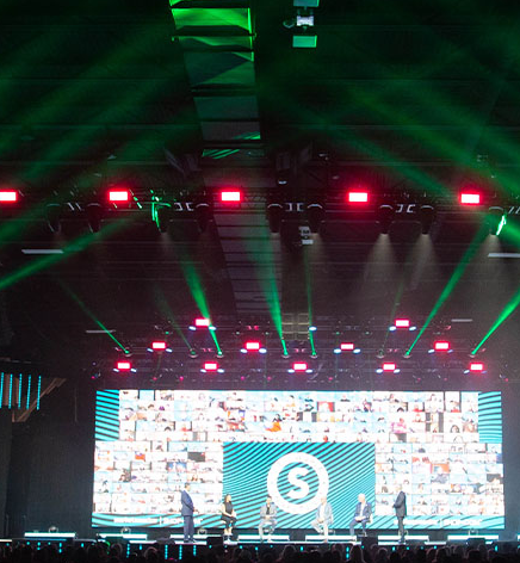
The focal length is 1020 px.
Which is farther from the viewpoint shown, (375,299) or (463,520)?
(463,520)

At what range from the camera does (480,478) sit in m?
27.5

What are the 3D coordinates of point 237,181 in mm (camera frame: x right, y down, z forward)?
(-284, -1282, 13099)

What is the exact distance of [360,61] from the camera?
1110 centimetres

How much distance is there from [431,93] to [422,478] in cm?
1737

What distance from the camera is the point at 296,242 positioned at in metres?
15.0

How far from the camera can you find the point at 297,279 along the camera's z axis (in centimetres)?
1929

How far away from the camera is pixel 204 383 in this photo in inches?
1143

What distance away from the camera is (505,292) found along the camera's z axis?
2136cm

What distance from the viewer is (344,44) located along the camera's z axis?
35.2 feet

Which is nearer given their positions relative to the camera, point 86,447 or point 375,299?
point 375,299

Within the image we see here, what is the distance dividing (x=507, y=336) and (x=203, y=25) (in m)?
18.5

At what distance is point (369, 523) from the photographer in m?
27.0

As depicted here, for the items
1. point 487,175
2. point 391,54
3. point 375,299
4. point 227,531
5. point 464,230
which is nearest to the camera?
point 391,54

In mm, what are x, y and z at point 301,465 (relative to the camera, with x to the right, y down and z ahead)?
(1099, 4921, 27413)

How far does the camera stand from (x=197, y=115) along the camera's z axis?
12161mm

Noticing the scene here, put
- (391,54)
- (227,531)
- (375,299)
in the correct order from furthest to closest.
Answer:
1. (227,531)
2. (375,299)
3. (391,54)

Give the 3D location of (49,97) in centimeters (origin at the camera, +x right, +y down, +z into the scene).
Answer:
(-254, -222, 1223)

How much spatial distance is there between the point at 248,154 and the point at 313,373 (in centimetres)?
1645

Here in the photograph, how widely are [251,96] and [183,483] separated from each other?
61.1 ft

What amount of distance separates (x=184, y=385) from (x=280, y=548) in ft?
36.4

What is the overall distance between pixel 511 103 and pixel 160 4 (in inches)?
183

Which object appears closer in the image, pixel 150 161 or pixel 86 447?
pixel 150 161
